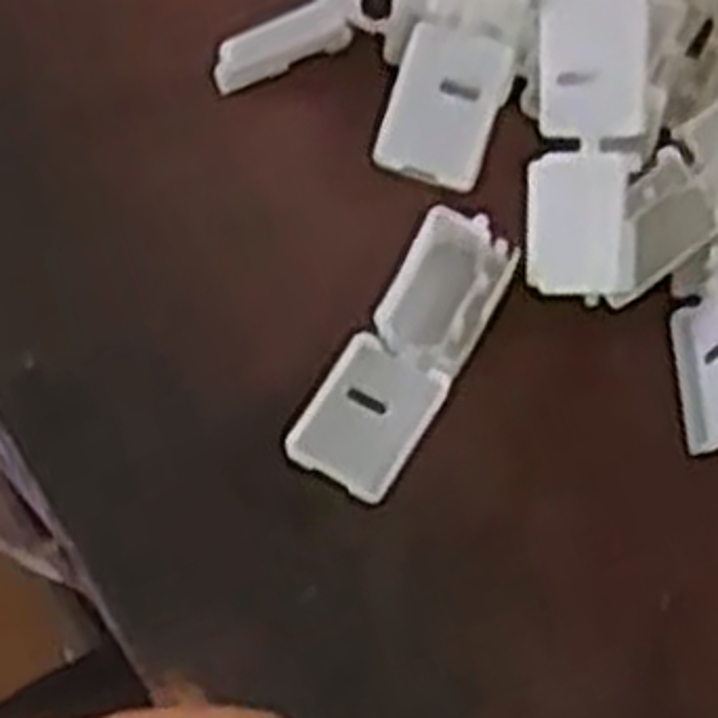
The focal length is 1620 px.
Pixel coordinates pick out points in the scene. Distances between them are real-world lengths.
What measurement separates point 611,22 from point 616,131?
19mm

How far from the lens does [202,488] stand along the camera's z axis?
0.292 metres

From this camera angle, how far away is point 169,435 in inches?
11.62

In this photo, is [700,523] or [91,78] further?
[91,78]

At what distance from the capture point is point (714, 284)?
0.292 metres

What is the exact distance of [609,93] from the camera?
295mm

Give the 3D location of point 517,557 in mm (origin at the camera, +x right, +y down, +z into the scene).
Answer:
(28, 35, 287)

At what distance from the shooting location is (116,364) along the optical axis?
30.0 cm

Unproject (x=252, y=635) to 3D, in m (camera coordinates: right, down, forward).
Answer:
(-0.019, 0.049, 0.283)

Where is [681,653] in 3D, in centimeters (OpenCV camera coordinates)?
(5.7, 5.2, 28.3)

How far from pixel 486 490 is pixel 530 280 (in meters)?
0.039

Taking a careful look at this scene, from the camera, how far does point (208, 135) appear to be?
1.036 ft

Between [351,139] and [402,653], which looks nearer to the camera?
[402,653]

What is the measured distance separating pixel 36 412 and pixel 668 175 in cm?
12.4

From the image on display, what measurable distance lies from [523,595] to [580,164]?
0.252ft

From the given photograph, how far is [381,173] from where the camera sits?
0.307 metres

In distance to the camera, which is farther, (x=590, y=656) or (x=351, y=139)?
(x=351, y=139)

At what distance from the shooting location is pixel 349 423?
0.284m

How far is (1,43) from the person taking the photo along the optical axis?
0.323 meters

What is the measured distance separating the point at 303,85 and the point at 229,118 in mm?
16

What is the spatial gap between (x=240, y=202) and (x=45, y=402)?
53 mm
